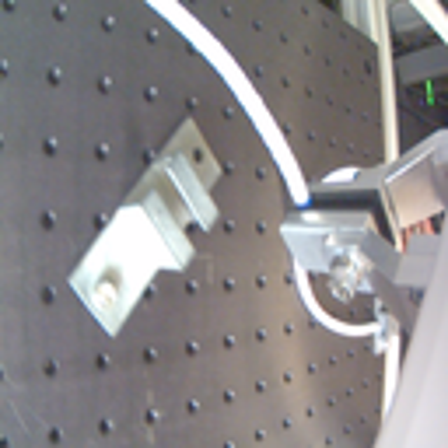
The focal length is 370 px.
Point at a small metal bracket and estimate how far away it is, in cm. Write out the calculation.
Pixel: (148, 236)
Edge pixels: (123, 207), (191, 257)
Span in the image = sqrt((191 - 123)^2 + (257 - 207)^2) = 84 px
Real span: about 3.4 cm
Depth = focal length * real span / span in the image = 370 * 3.4 / 84 = 15.0 cm
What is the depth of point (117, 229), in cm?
16.3
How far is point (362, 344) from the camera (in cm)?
28.5
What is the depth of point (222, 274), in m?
0.201
